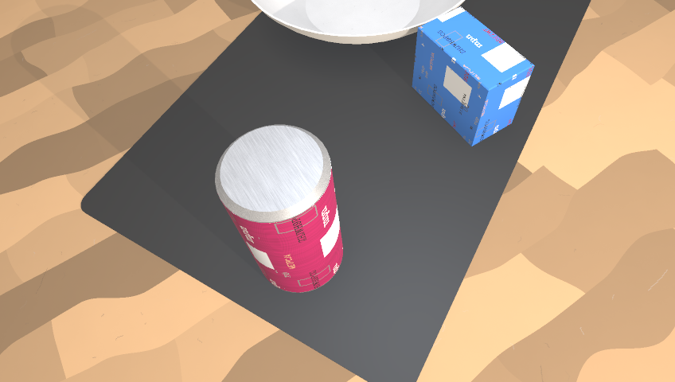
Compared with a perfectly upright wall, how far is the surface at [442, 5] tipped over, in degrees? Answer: 49 deg
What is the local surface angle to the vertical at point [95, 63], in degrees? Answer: 90 deg
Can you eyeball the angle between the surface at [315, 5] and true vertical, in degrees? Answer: 90 deg
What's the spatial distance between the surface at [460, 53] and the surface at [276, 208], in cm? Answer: 21.2 centimetres
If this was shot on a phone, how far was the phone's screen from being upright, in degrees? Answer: 59 deg
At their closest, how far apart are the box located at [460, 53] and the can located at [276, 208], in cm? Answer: 14.2 centimetres
